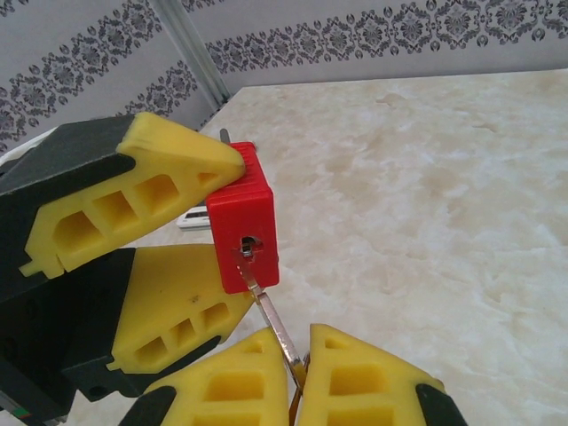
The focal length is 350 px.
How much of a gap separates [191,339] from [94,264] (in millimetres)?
59

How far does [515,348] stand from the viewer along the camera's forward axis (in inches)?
9.93

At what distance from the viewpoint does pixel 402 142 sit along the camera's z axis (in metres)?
0.445

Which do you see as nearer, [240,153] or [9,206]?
[9,206]

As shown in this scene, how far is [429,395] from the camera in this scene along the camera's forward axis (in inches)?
2.38

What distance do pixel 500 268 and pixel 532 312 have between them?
0.043 metres

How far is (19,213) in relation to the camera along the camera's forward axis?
83mm

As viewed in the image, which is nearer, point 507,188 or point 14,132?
point 507,188

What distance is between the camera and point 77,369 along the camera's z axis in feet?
0.361

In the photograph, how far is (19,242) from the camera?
0.086m

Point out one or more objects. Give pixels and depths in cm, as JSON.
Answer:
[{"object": "flat metal key", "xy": [271, 315], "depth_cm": 8.7}, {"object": "keyhole", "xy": [248, 241], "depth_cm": 11.5}, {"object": "padlock", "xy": [243, 213], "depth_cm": 10.6}]

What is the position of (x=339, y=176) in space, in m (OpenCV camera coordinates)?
(0.071, -0.052, 0.450)

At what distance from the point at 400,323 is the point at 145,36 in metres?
0.683

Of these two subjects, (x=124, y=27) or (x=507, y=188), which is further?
(x=124, y=27)

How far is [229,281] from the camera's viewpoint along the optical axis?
0.119 m

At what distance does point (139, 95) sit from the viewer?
26.96 inches

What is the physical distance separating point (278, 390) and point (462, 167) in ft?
1.257

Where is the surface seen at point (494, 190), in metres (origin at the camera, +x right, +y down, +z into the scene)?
(0.210, -0.026, 0.345)
